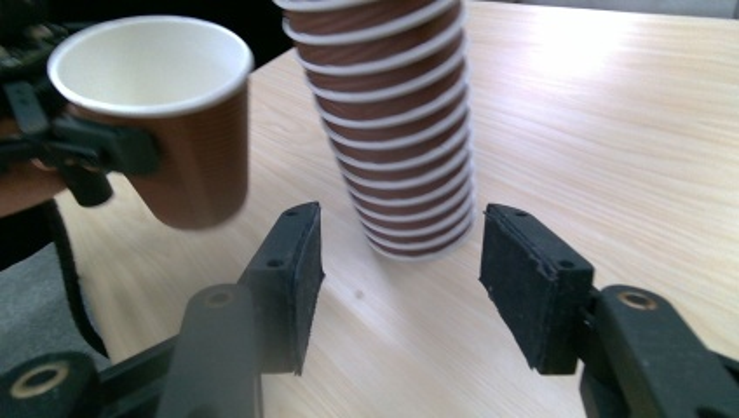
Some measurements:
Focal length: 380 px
1. Can you tell how far the point at (122,56) is from the camera? Roughly is fine. Tell me briefly.
I'd say 8 in.
2. Can you tell how far the point at (398,122) is from the camera? Roughly is fine. Tell me briefly.
I'd say 7 in.
3. Can you tell how far the point at (400,319) is from the camera? Roughly is fine. Tell me briefly.
I'd say 9 in.
